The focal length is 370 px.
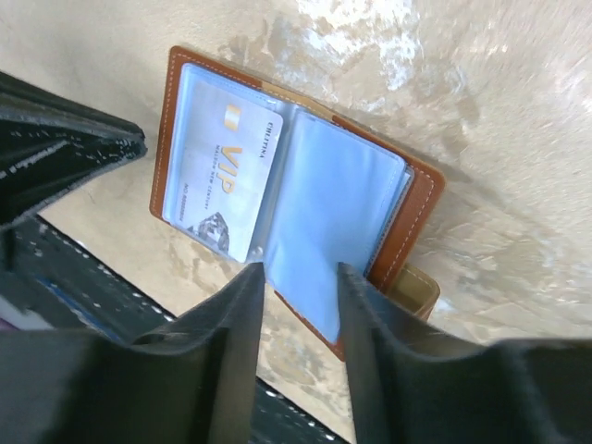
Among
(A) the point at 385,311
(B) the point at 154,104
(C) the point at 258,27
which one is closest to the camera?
(A) the point at 385,311

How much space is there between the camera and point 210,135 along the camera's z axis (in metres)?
0.186

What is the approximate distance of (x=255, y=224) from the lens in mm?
192

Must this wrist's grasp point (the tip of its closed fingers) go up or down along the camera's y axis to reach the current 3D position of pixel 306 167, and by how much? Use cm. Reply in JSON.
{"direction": "up", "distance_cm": 4.5}

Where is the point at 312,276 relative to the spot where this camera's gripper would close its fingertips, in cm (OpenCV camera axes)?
(0.6, 0.5, 2.5)

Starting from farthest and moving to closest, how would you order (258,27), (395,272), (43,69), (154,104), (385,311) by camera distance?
(43,69) > (154,104) > (258,27) > (395,272) > (385,311)

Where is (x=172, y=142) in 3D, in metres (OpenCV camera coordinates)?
(-0.072, -0.047, 0.200)

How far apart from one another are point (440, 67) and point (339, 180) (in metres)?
0.059

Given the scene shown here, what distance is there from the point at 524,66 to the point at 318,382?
0.196 m

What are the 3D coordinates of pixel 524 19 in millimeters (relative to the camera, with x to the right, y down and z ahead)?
(78, -73, 127)

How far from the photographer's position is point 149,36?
7.79 inches

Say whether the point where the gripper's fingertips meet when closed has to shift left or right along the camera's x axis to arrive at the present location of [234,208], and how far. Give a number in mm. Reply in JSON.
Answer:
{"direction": "left", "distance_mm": 35}

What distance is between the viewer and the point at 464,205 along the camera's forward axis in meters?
0.155

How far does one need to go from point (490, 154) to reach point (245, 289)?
0.110 meters

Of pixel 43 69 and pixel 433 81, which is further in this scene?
pixel 43 69

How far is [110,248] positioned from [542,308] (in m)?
0.280

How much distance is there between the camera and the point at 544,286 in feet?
0.498

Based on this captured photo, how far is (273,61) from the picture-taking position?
172 millimetres

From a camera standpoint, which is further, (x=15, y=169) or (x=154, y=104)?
(x=154, y=104)

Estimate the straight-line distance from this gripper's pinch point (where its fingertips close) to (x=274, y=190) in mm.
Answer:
49

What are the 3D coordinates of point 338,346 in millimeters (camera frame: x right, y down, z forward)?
(16, 55, 169)

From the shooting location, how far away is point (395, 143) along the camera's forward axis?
0.523ft

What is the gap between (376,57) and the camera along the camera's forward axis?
0.152m

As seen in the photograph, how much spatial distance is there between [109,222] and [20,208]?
0.327ft

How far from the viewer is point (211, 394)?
0.215ft

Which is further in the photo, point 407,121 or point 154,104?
point 154,104

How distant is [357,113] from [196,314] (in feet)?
0.373
